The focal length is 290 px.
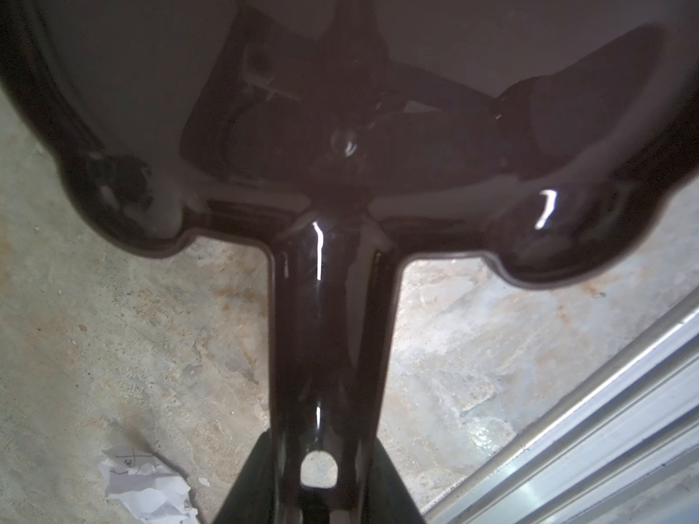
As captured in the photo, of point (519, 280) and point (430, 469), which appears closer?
point (519, 280)

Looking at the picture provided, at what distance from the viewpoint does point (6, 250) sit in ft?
0.361

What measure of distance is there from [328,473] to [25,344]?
171 millimetres

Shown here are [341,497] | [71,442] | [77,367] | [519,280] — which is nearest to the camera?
[341,497]

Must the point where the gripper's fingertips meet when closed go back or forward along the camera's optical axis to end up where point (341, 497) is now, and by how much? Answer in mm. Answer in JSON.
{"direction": "back", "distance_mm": 23}

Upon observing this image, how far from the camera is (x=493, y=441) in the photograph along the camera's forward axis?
152 millimetres

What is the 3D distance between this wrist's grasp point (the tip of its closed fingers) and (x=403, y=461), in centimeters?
9.2

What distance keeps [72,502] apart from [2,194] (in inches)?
8.75

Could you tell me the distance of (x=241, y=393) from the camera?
140mm

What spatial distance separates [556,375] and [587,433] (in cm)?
3.7

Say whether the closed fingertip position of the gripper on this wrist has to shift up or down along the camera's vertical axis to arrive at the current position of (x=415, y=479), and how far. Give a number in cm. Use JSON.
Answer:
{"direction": "down", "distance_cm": 5.9}

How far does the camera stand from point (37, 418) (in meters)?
0.150

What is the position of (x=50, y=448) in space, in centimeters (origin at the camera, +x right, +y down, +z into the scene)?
(-19.4, 11.3, 16.0)

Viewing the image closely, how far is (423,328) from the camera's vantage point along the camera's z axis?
4.97 inches

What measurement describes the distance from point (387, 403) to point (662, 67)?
13.9 centimetres

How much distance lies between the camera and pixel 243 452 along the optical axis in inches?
6.20

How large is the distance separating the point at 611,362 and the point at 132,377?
220mm

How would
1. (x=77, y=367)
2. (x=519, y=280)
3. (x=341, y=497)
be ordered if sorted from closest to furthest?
1. (x=341, y=497)
2. (x=519, y=280)
3. (x=77, y=367)

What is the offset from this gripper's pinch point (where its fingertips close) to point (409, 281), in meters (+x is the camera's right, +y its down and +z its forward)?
(0.035, -0.048, 0.028)

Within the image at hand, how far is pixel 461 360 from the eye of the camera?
0.435 ft

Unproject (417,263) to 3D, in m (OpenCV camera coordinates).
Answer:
(0.025, 0.001, 0.115)

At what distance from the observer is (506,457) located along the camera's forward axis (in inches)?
6.08

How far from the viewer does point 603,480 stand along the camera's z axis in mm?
158

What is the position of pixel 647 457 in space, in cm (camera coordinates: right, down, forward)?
(13.8, 8.5, 15.0)

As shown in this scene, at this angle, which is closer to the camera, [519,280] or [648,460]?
[519,280]

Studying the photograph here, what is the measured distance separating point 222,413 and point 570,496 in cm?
19.0

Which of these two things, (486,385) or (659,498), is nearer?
(486,385)
